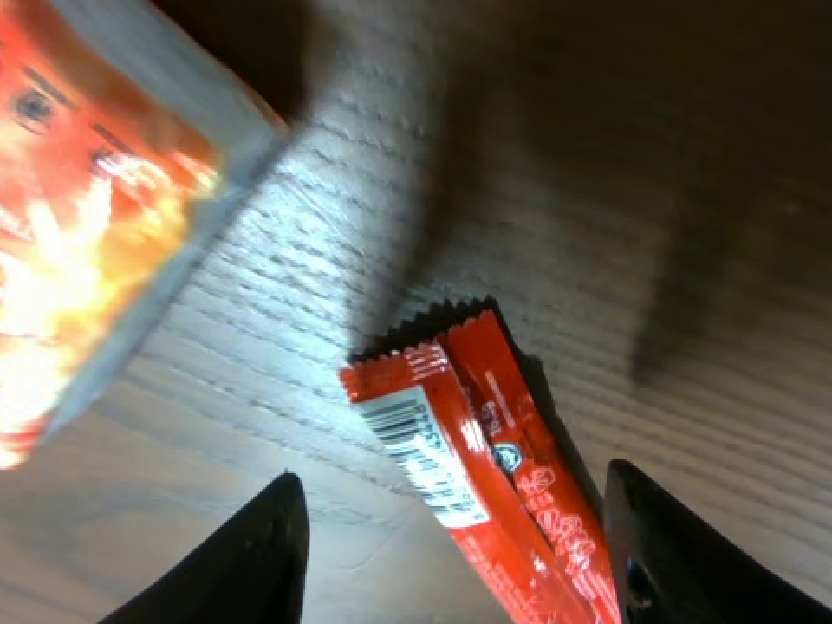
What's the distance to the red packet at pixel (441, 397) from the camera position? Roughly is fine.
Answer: 11 cm
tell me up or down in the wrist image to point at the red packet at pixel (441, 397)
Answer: up
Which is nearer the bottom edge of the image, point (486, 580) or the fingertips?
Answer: point (486, 580)
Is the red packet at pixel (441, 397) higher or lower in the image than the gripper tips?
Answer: higher
